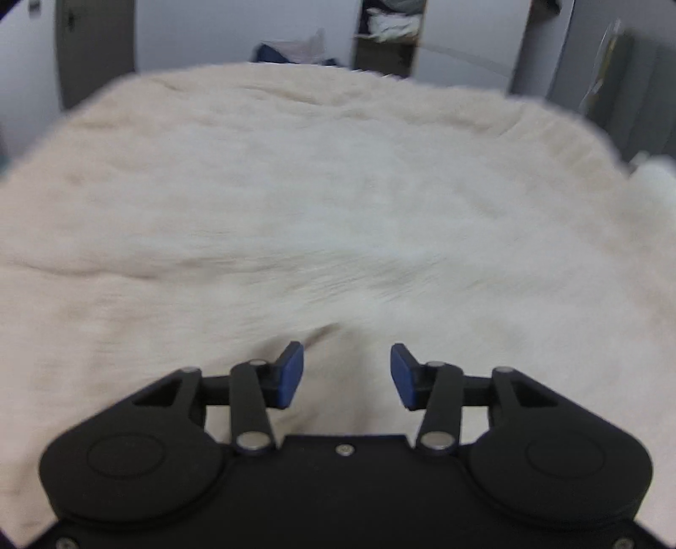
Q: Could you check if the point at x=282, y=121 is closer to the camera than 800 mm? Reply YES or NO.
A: YES.
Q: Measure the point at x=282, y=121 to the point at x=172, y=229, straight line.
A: Going straight from the point at x=282, y=121 to the point at x=172, y=229 covers 388 mm.
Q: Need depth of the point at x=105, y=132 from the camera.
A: By my estimate, the point at x=105, y=132 is 474 mm from the camera.
